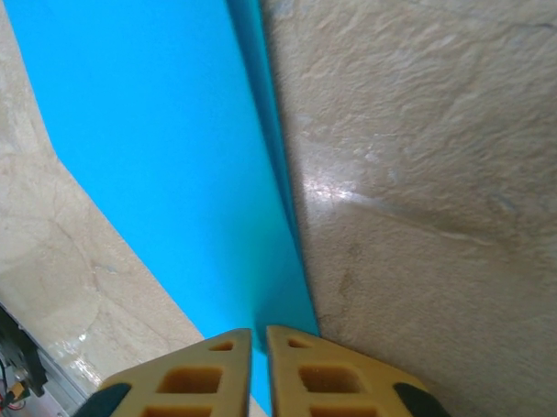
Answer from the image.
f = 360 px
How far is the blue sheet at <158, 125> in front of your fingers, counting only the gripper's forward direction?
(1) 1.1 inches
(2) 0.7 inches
2
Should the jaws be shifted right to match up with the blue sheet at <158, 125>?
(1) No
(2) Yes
1
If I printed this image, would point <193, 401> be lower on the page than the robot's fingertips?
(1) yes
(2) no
1
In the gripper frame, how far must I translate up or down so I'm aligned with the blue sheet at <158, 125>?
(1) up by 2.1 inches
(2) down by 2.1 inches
1
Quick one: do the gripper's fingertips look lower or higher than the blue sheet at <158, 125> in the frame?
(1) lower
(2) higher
1
